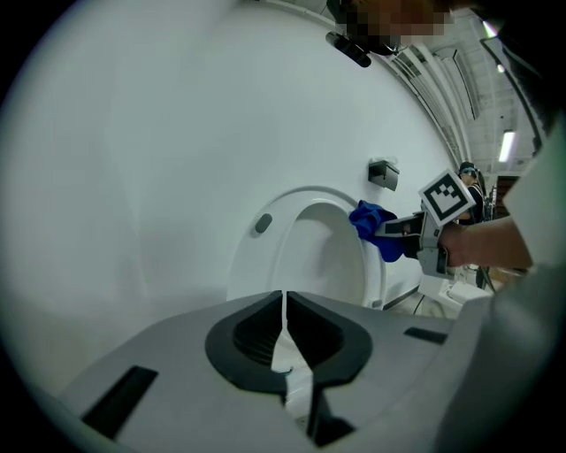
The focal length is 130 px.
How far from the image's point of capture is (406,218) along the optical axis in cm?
18.4

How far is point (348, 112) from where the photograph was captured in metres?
0.566

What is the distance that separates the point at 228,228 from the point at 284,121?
0.496m

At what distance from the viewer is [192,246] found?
43.5cm

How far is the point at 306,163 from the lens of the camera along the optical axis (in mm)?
532

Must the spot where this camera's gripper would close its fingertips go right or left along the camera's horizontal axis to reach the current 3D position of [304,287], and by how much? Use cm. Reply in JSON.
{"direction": "right", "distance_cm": 3.6}

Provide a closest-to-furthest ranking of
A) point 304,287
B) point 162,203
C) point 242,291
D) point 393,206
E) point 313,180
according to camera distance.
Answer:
point 242,291, point 304,287, point 162,203, point 313,180, point 393,206

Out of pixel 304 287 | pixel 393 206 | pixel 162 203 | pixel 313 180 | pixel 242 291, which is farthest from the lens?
pixel 393 206

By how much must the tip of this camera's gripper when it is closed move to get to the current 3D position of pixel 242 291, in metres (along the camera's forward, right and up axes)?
(0.107, -0.080, -0.063)

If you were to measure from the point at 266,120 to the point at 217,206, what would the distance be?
1.298 ft

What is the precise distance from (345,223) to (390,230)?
101mm

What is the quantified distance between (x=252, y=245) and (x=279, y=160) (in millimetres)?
398

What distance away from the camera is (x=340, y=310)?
7.0cm

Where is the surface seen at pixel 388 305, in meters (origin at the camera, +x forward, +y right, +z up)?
(0.929, 0.963, -0.733)

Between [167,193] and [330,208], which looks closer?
[330,208]

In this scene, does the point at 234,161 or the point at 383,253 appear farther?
the point at 234,161

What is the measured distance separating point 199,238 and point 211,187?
19.2 cm

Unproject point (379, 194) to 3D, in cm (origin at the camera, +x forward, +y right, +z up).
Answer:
(69.3, 58.0, 19.2)

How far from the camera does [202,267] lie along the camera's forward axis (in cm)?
45.1

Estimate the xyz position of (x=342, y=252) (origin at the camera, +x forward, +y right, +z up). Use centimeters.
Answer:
(29.8, 14.0, -6.3)

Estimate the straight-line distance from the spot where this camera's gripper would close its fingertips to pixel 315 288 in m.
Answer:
0.193

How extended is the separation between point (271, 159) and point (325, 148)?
0.269m

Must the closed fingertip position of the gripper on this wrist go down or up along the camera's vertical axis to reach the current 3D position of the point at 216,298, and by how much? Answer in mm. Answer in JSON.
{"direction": "down", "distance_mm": 246}

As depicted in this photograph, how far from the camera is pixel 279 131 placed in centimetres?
48.0

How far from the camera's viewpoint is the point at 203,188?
427 mm

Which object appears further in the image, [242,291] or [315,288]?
[315,288]

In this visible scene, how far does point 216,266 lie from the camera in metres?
0.467
